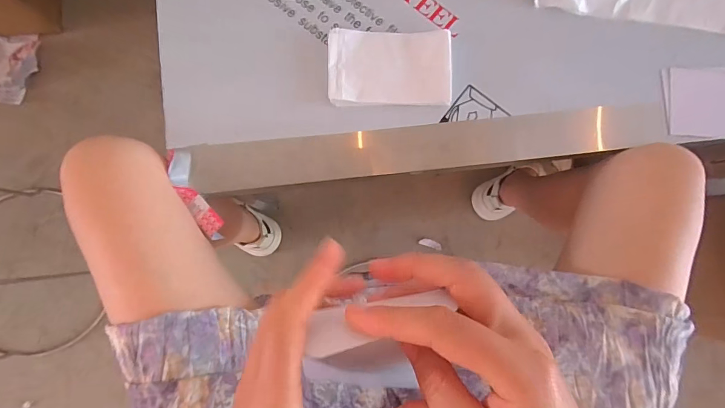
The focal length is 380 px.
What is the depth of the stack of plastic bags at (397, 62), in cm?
41.8
